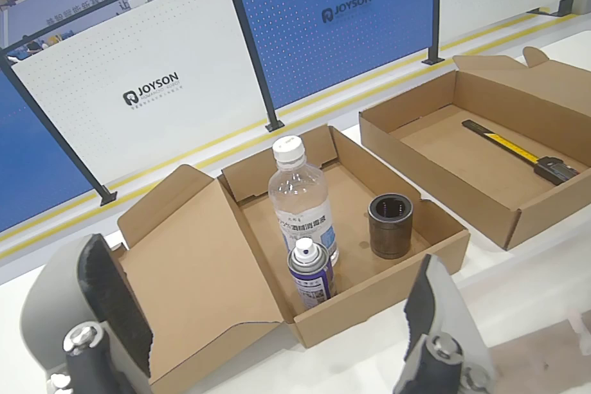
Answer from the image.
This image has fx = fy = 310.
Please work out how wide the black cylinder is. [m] 0.048 metres
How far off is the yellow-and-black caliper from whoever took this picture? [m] 0.450 metres
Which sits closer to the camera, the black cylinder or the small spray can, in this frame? The small spray can
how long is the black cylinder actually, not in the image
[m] 0.082 metres
